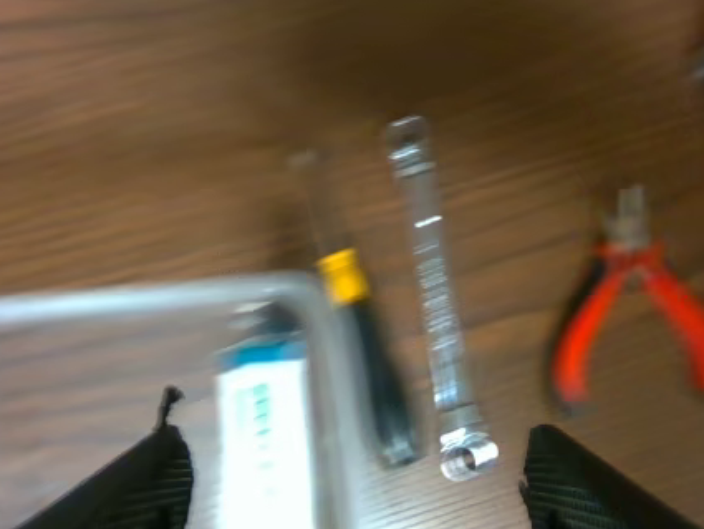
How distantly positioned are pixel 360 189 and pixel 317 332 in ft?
0.228

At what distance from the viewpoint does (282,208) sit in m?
0.252

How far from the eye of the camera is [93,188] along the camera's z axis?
249 mm

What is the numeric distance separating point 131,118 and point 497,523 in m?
0.257

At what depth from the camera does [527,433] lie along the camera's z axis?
25.4 cm

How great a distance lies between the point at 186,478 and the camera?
9.5 centimetres

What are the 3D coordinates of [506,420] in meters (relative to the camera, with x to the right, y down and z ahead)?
(0.073, 0.074, 0.254)

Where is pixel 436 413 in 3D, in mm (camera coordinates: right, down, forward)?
(40, 71, 253)

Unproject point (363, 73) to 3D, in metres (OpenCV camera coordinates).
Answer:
(0.005, -0.089, 0.254)

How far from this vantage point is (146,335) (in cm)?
24.9

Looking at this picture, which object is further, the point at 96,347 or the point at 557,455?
the point at 96,347

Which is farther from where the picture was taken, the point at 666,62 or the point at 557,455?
the point at 666,62

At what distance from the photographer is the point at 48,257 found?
0.248 meters

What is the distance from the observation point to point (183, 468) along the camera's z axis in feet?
0.302

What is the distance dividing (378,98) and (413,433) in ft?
0.511

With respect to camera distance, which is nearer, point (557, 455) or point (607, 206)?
point (557, 455)

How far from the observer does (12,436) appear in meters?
0.247

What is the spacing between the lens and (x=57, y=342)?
0.248 m

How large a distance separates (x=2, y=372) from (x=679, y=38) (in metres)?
0.358

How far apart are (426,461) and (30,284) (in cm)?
20.3
